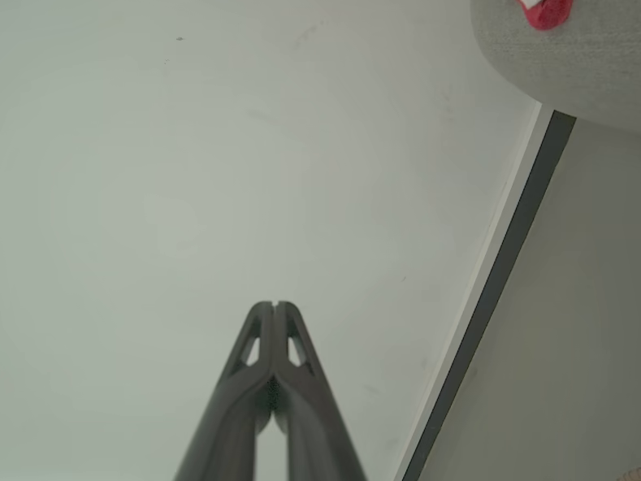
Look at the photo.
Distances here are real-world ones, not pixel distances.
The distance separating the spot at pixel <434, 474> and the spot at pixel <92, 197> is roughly nine hundred forty-two millimetres.
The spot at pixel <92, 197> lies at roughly five hundred eighty-four millimetres from the camera.
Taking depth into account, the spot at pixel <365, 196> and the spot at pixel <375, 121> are one hundred eleven millimetres apart.
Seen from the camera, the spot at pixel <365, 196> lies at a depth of six hundred fifty-six millimetres.
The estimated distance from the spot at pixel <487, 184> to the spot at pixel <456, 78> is one hundred seventy-four millimetres.
